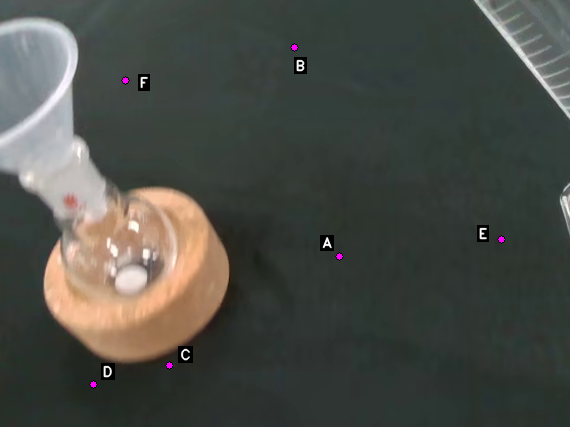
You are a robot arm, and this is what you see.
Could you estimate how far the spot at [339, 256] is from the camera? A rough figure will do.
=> about 290 mm
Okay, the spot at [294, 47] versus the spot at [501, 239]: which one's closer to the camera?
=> the spot at [501, 239]
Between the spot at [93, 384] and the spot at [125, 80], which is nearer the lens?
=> the spot at [93, 384]
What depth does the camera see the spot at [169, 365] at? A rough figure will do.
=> about 277 mm
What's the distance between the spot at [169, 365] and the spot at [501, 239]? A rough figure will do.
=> about 156 mm
